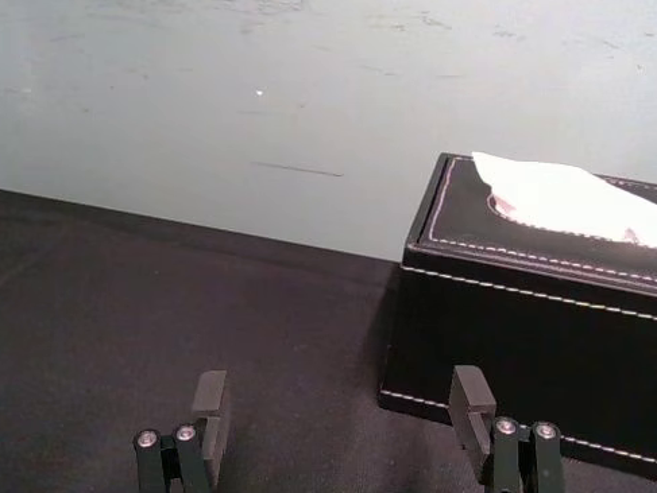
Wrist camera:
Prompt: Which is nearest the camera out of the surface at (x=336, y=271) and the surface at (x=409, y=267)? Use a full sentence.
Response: Out of the surface at (x=336, y=271) and the surface at (x=409, y=267), closest to the camera is the surface at (x=409, y=267).

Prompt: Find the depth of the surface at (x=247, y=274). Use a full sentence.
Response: The surface at (x=247, y=274) has a depth from the camera of 37.3 cm.

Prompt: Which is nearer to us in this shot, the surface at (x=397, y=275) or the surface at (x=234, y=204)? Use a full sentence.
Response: Looking at the surface at (x=397, y=275) and the surface at (x=234, y=204), what sits nearer the lens is the surface at (x=397, y=275).

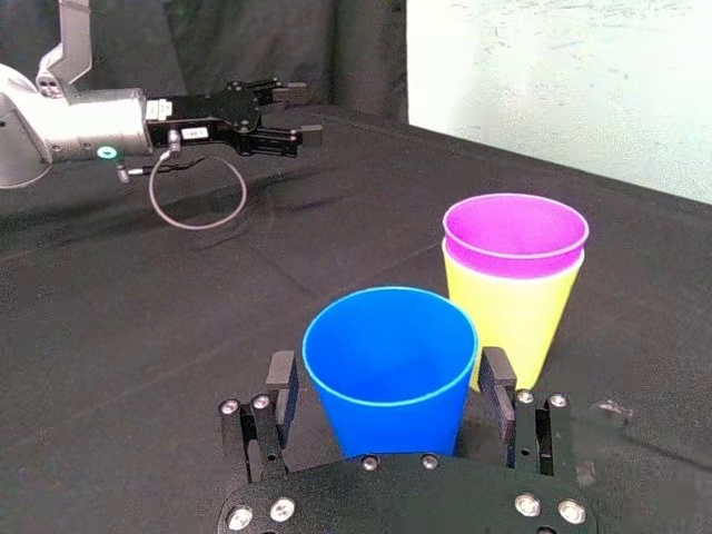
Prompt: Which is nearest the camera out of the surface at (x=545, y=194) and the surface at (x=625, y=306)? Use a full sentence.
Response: Out of the surface at (x=545, y=194) and the surface at (x=625, y=306), closest to the camera is the surface at (x=625, y=306).

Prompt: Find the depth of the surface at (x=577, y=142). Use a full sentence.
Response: The surface at (x=577, y=142) has a depth from the camera of 76.2 cm.

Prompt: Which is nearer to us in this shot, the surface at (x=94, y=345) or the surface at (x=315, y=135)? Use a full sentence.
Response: Looking at the surface at (x=94, y=345) and the surface at (x=315, y=135), what sits nearer the lens is the surface at (x=94, y=345).

